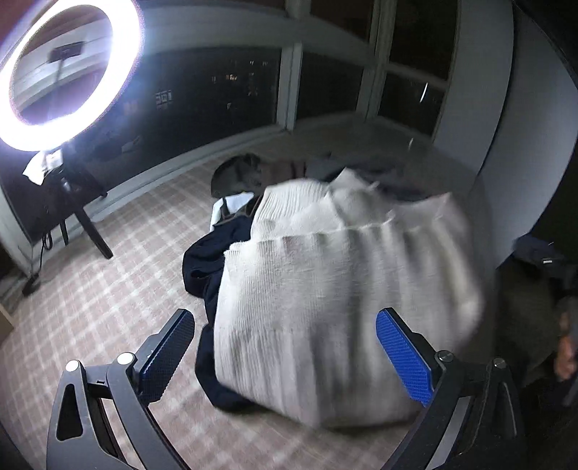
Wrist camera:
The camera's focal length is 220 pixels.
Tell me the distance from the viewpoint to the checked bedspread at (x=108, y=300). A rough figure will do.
approximately 0.19 meters

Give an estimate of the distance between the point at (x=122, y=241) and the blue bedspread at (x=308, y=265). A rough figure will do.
I can't spot any blue bedspread.

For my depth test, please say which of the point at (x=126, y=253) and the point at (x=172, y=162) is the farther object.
the point at (x=172, y=162)

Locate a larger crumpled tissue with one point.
I can't answer that: there isn't a larger crumpled tissue in the photo.

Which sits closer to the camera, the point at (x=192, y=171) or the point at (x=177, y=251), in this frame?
the point at (x=177, y=251)

